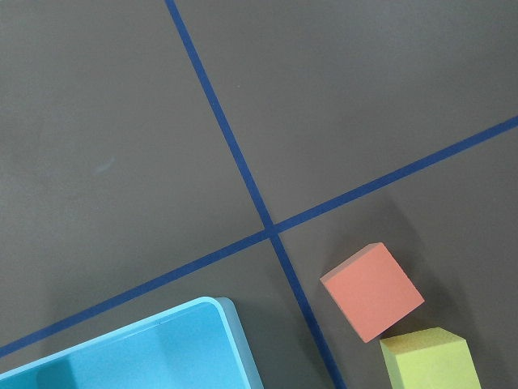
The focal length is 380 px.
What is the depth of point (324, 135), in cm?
41.0
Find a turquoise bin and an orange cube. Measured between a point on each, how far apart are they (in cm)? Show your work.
Turquoise bin: pixel (191, 346), depth ≈ 38.6 cm
Orange cube: pixel (369, 287), depth ≈ 32.7 cm
Offset across the image ≈ 18.2 cm
Depth offset = 38.6 - 32.7 = 5.9 cm
Straight-line distance = √(offset across the image² + depth offset²) = √(18.2² + 5.9²) = 19.1 cm
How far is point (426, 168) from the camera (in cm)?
39.7
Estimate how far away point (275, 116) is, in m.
0.417
